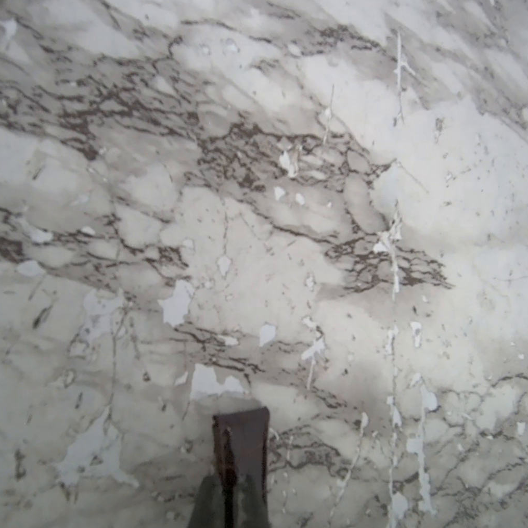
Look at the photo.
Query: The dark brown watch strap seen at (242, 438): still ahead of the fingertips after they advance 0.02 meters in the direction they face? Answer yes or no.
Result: no
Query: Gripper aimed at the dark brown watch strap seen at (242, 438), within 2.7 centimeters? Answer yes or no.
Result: yes
